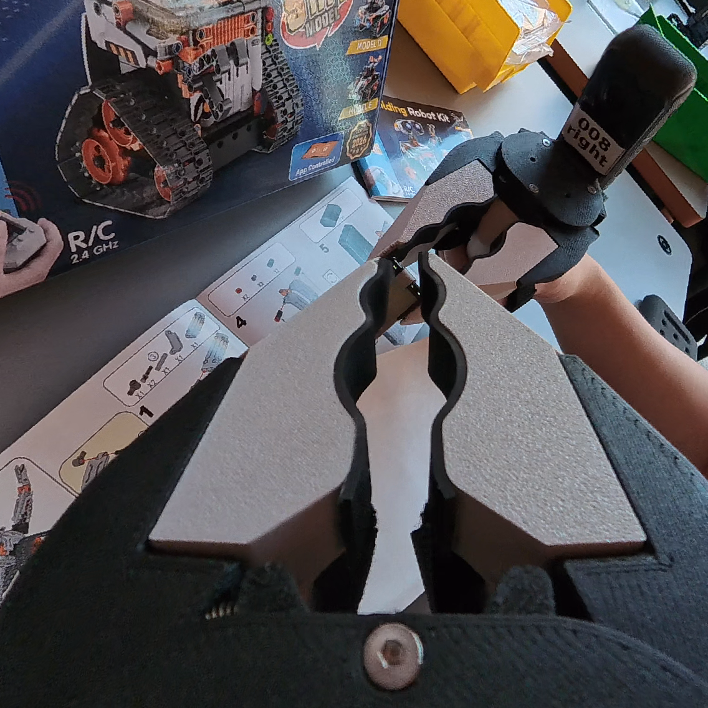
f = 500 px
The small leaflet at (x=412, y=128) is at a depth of 48.0 centimetres.
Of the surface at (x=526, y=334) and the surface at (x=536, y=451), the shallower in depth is the surface at (x=536, y=451).
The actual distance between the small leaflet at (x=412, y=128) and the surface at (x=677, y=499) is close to 48.2 centimetres.
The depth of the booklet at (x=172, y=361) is 27.5 centimetres.
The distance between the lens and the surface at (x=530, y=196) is 26.8 centimetres.
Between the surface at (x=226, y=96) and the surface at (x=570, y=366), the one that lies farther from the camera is the surface at (x=226, y=96).
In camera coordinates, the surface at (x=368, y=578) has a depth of 27.2 centimetres.
